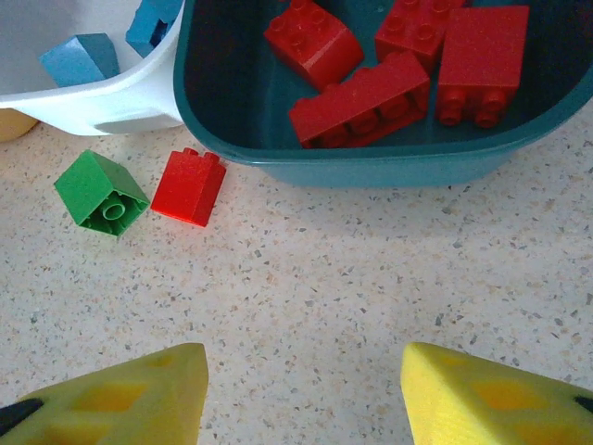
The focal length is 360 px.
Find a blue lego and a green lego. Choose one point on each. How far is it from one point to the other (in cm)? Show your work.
Blue lego: pixel (85, 59), depth ≈ 23.3 cm
Green lego: pixel (104, 199), depth ≈ 21.3 cm
Difference across the image ≈ 9.5 cm
Depth difference = 23.3 - 21.3 = 2.0 cm
Distance = √(difference across the image² + depth difference²) = √(9.5² + 2.0²) = 9.7 cm
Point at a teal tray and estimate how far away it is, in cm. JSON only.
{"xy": [235, 93], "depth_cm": 19.7}
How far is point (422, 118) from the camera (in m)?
0.187
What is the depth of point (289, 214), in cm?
20.2
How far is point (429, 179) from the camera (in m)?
0.157
